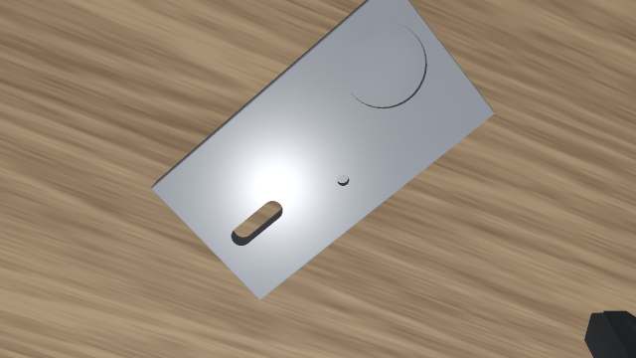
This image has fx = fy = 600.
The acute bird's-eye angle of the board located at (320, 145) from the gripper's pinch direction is 39°.
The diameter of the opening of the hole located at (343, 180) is 0.5 centimeters.
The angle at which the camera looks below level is 74°.
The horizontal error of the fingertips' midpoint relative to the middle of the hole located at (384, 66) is 5.2 centimeters.
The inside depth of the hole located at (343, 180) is 0.5 centimeters.
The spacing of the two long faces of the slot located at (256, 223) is 0.9 centimeters.
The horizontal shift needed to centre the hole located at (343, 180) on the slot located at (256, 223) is 4.5 centimeters.
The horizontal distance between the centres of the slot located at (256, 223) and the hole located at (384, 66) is 9.2 centimeters.
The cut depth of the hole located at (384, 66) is 0.4 centimeters.
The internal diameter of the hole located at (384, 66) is 3.7 centimeters.
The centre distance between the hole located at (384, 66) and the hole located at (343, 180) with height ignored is 5.4 centimeters.
